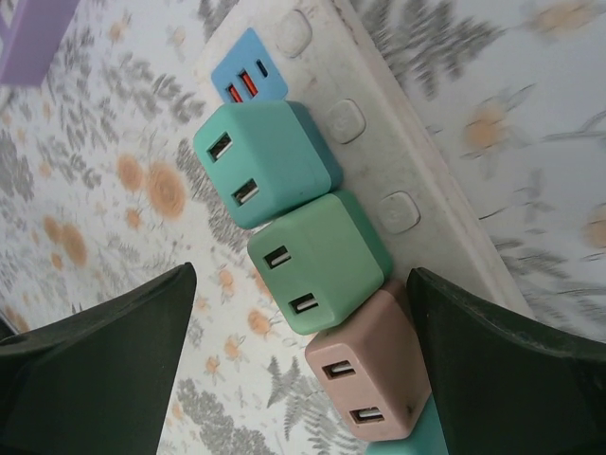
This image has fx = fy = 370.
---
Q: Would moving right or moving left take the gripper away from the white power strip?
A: left
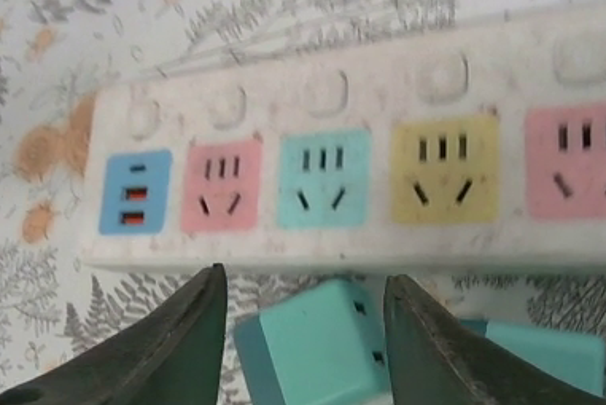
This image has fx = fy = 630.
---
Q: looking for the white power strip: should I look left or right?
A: right
